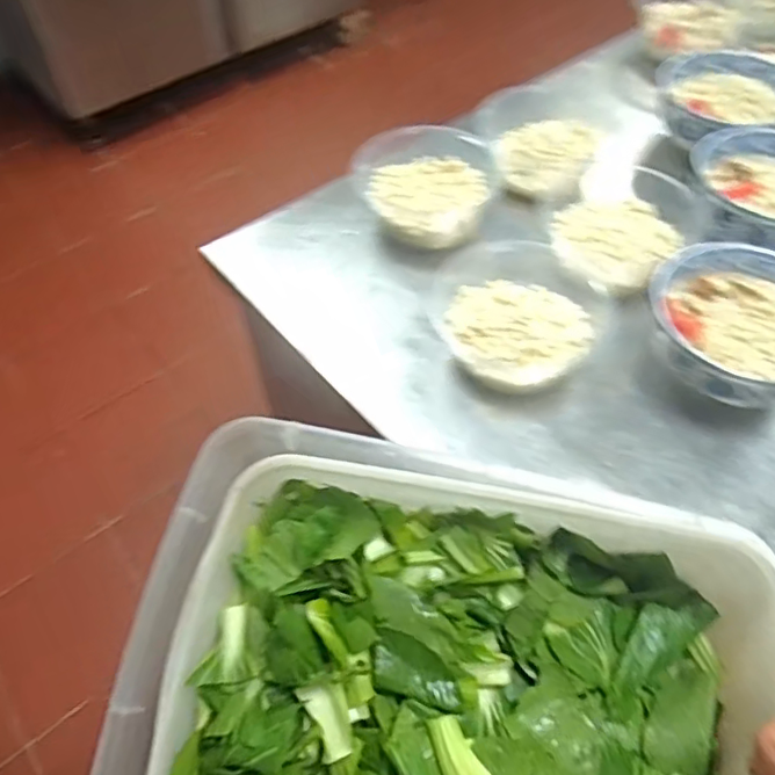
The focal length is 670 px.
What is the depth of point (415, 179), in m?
0.768
